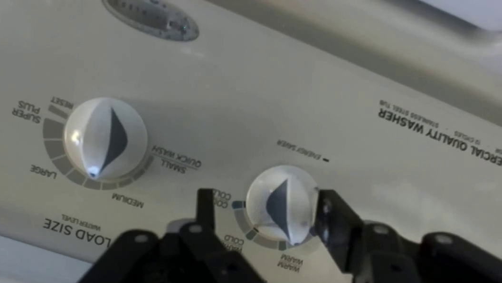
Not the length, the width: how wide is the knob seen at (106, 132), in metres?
Just about 0.039 metres.
